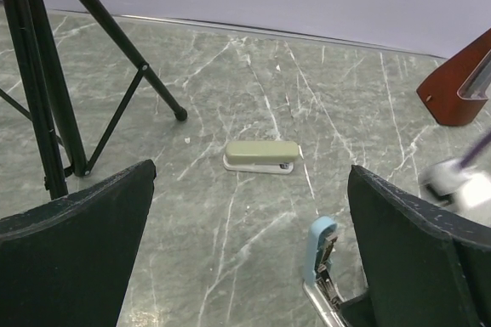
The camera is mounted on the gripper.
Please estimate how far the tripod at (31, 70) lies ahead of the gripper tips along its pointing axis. 0.094 metres
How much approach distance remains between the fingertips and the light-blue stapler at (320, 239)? 0.052 metres
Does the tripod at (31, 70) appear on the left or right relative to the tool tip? left
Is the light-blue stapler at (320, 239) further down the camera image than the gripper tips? yes
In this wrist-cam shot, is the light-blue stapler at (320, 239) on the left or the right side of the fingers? right
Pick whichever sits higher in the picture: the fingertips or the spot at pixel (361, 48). the spot at pixel (361, 48)
